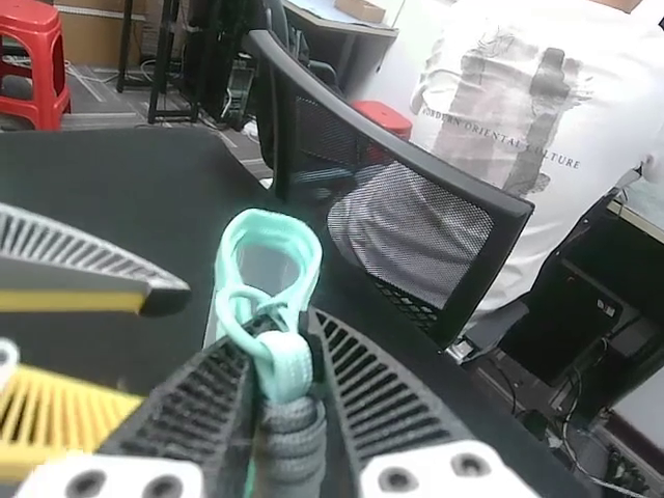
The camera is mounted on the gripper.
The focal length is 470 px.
(1) Where along the depth axis is the spot at (544, 481), counting from the camera in mm? A rough figure will do. Just the number.
Solution: 449
(2) What's the as-the-crow-flies distance from the spot at (101, 42) to the spot at (181, 119) in mm? A rough figure will do. Just the number.
Solution: 533
(3) How far from the camera would you say the spot at (101, 42) is in mm? A rough figure will do. Just the number.
Solution: 2158
